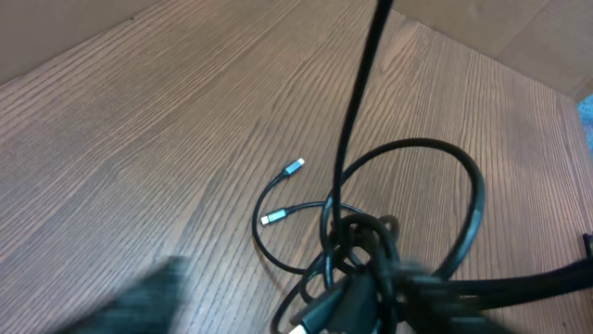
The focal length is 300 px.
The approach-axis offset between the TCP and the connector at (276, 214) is 8 inches.
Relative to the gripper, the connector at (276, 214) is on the left.
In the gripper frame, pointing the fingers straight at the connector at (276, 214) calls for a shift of 1 inch left and 5 inches down.
